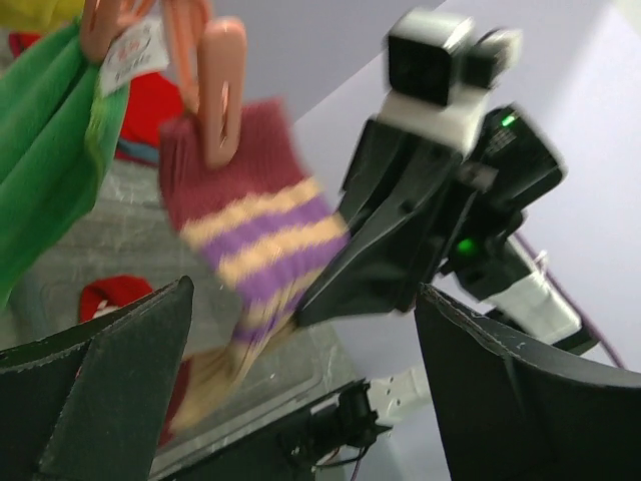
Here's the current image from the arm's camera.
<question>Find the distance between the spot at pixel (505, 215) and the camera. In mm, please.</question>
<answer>300 millimetres</answer>
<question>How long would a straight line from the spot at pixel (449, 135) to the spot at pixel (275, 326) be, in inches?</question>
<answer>5.6 inches</answer>
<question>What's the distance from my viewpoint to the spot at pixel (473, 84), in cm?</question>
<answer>21.3 centimetres</answer>
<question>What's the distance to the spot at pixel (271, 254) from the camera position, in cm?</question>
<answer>15.9 centimetres</answer>
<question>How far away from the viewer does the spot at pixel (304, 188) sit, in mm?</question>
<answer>184 millimetres</answer>
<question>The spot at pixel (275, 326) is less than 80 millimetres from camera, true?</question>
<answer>no</answer>
